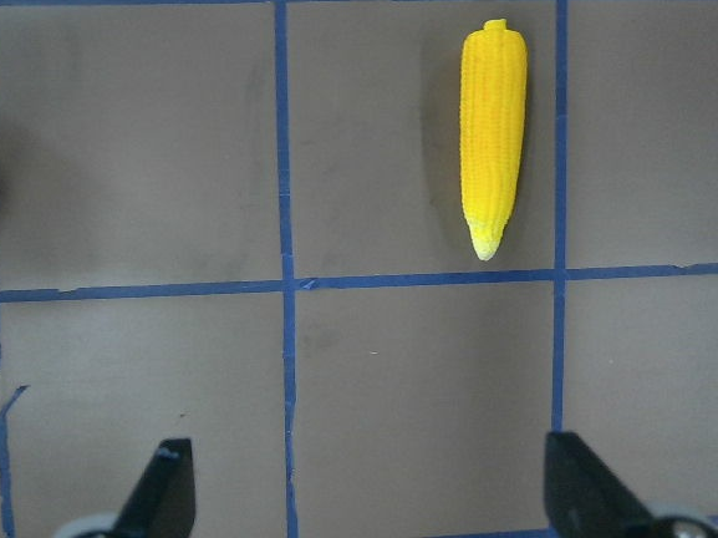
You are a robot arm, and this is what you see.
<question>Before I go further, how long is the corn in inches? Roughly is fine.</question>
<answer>Around 7 inches</answer>
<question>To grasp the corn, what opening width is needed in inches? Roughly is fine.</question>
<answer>Around 2 inches</answer>
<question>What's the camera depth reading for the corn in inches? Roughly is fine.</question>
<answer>Around 17 inches</answer>
